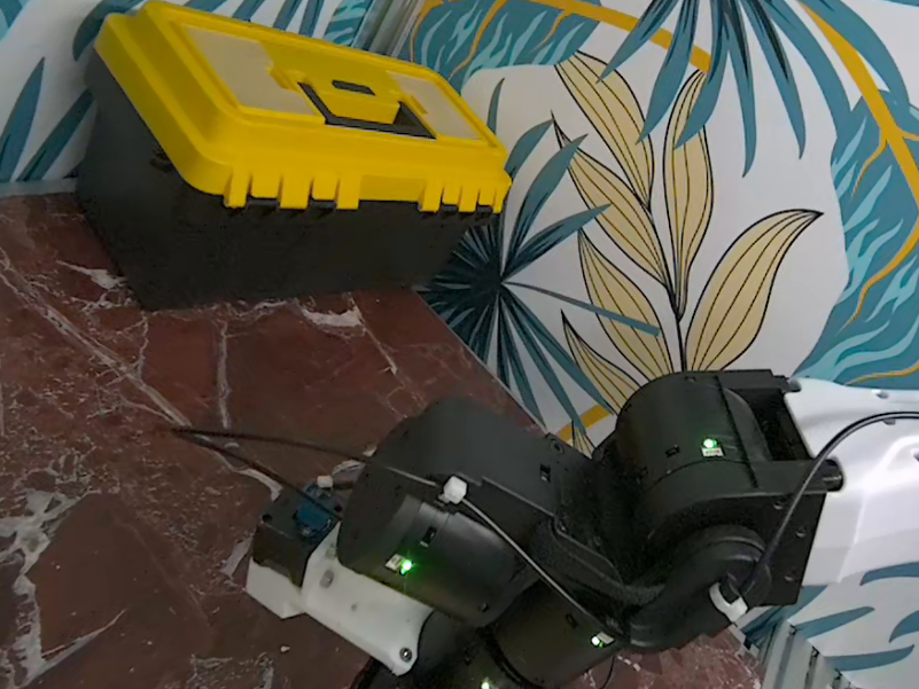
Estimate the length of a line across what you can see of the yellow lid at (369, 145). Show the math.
True size ≈ 35.6 cm
Endpoints: (121, 85), (509, 179)
Apparent size = sqrt((509 - 121)^2 + (179 - 85)^2) = 399 px
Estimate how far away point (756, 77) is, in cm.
72.7
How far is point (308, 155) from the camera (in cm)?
59.3
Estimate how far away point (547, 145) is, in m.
0.83
